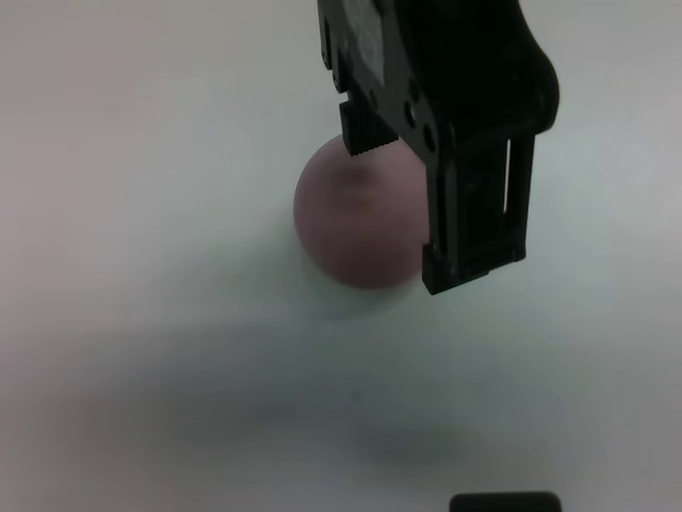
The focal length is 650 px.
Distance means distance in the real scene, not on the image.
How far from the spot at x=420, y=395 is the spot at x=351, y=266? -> Estimated: 65 mm.
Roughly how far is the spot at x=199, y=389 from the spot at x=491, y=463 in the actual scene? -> Best guess: 132 mm.
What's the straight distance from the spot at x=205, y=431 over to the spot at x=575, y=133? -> Around 217 mm.
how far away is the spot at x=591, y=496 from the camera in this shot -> I'd say 254 mm.
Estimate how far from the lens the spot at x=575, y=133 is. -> 305 mm, roughly.
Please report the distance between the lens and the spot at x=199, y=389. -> Approximately 300 mm.
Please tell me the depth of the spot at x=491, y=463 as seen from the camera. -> Approximately 264 mm.
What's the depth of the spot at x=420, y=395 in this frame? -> It's about 282 mm away.
